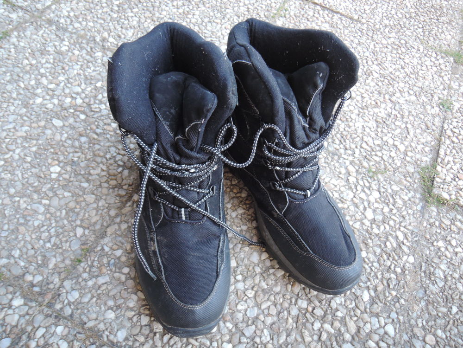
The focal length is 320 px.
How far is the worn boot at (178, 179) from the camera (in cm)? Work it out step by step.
Edge pixels: (160, 23), (211, 331)
Actual size ≈ 35.3 cm
Apparent size = √((211 − 160)² + (331 − 23)²) = 312 px
Depth = focal length × actual size ÷ apparent size = 320 × 35.3 ÷ 312 = 36.2 cm
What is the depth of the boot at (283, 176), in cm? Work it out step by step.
Edge pixels: (302, 29), (305, 286)
Actual size ≈ 31.6 cm
Apparent size = √((305 − 302)² + (286 − 29)²) = 257 px
Depth = focal length × actual size ÷ apparent size = 320 × 31.6 ÷ 257 = 39.3 cm
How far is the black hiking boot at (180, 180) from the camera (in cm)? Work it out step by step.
Edge pixels: (173, 23), (173, 335)
Actual size ≈ 35.2 cm
Apparent size = 335 − 23 = 312 px
Depth = focal length × actual size ÷ apparent size = 320 × 35.2 ÷ 312 = 36.1 cm
